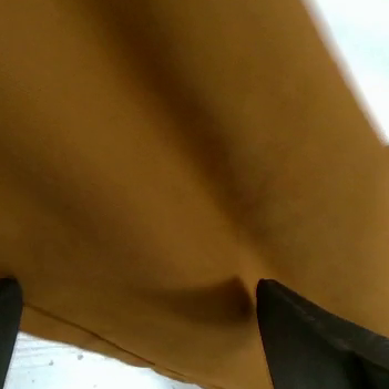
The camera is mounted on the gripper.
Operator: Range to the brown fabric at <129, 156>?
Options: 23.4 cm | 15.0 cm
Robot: 15.0 cm
